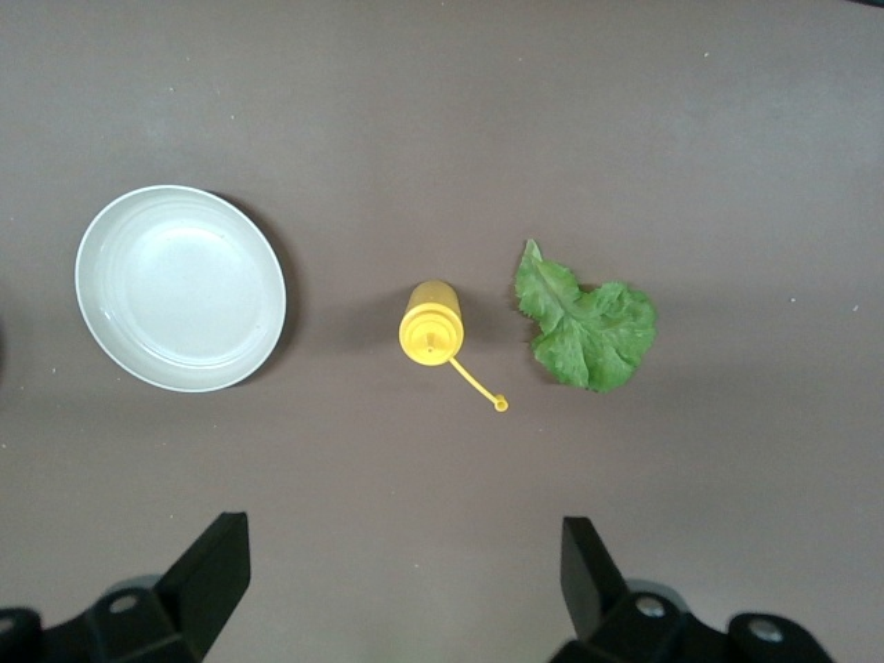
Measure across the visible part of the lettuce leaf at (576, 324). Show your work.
Real span ≈ 14.5 cm
Endpoints: (516, 296), (643, 357)
Span in pixels = √((643 − 516)² + (357 − 296)²) = 141 px
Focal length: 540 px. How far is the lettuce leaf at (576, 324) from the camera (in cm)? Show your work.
Depth = focal length × real span / span in pixels = 540 × 14.5 / 141 = 55.5 cm
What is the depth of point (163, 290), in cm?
52.0
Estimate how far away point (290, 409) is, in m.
0.559
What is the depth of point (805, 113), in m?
0.488
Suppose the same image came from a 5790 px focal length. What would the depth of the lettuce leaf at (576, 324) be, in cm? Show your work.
Depth = focal length × real span / span in pixels = 5790 × 14.5 / 141 = 595.4 cm
